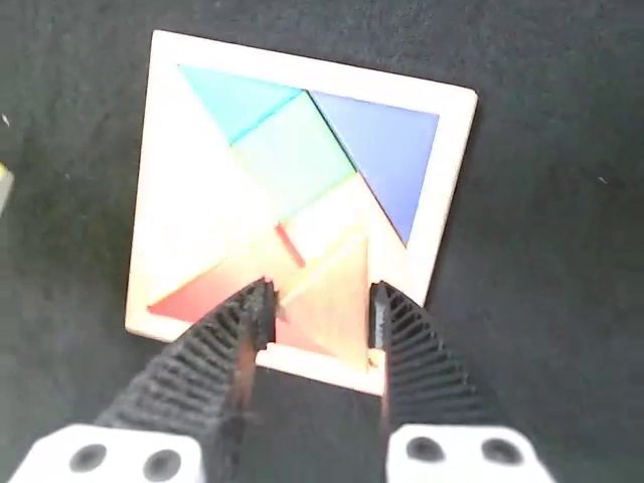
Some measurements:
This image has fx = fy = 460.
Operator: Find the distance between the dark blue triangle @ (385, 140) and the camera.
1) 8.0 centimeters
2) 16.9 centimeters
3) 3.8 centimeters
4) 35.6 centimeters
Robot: 2)
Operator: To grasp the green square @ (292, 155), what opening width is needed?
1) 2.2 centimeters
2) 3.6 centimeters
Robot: 2)
